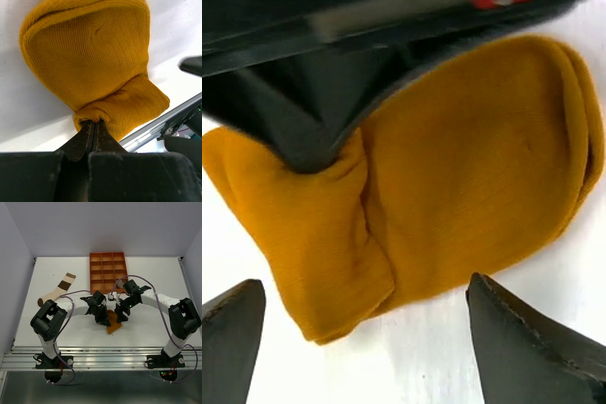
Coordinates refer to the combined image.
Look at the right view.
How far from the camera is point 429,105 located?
18.7cm

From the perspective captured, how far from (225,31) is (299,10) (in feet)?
0.050

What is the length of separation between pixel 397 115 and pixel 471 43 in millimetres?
86

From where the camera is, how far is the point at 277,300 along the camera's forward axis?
217 mm

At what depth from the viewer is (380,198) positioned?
19.3cm

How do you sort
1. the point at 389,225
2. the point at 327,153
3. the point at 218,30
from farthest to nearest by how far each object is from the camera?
the point at 389,225 > the point at 327,153 > the point at 218,30

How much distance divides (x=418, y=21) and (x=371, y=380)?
165mm

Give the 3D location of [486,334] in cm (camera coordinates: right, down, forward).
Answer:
(2.2, 3.5, 12.4)

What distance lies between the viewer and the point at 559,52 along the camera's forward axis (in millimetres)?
169

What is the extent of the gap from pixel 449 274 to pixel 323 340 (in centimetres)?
5.7

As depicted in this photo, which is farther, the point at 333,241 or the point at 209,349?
the point at 333,241

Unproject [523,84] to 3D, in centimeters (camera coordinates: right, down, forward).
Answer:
(4.3, -4.3, 17.6)

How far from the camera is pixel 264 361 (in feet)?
0.727

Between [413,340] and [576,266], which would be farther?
[413,340]

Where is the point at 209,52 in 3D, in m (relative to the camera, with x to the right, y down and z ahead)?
(-0.040, -0.030, 0.095)

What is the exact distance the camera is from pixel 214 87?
13.6 cm

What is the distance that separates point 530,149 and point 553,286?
5.3cm

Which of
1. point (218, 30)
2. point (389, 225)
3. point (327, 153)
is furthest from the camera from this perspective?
point (389, 225)

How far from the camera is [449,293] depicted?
0.636 ft

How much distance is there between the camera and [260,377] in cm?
22.3

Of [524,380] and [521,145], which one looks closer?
[524,380]

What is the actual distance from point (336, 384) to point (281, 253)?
0.244ft

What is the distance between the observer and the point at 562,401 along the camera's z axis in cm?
7.2
